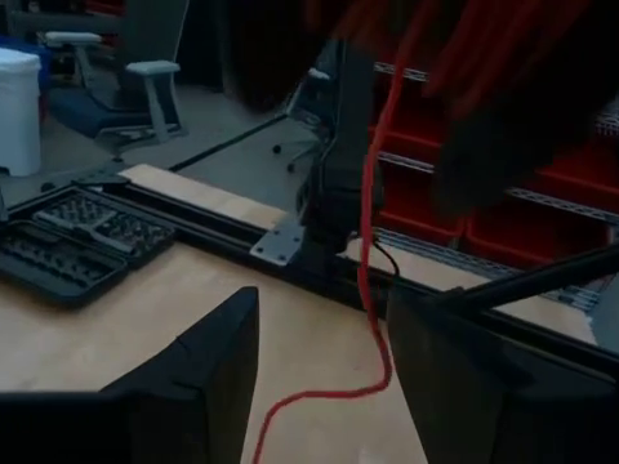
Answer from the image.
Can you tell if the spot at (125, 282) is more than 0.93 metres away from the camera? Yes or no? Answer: No
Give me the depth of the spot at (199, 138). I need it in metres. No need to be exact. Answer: 3.2
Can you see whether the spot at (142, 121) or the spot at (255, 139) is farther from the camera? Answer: spot at (255, 139)
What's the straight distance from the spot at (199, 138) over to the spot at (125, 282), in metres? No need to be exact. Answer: 2.9
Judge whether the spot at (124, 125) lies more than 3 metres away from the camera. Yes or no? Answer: No
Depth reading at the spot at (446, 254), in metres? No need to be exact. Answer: 1.7
